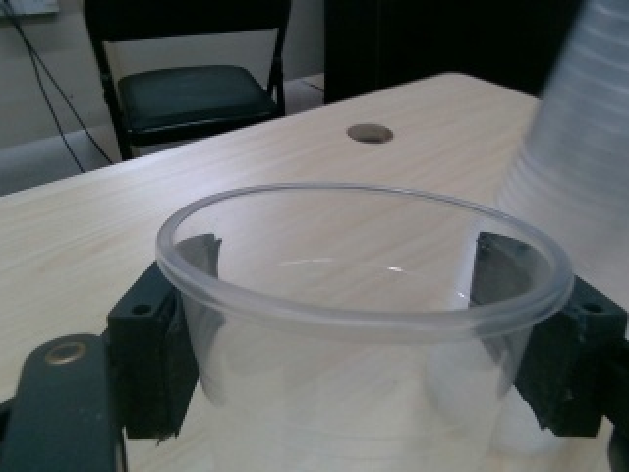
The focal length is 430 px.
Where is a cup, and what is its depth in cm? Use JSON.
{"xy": [358, 362], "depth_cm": 5.9}
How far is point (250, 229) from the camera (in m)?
0.113
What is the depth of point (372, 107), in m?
0.502
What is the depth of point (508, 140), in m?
0.441
